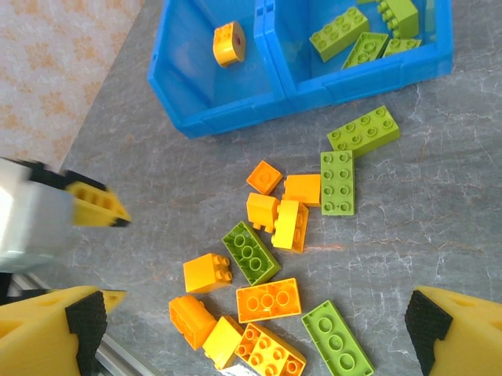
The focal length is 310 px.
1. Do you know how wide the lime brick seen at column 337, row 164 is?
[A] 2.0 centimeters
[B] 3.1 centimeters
B
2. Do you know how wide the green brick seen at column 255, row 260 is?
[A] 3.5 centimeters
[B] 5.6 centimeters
A
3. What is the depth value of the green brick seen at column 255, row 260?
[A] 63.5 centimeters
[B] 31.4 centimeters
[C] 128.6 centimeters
B
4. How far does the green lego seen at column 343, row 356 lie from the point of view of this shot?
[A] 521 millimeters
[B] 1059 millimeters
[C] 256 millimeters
C
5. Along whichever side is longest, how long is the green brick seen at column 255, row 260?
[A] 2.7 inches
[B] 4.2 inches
A
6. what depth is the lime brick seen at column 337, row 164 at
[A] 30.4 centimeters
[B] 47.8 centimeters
A
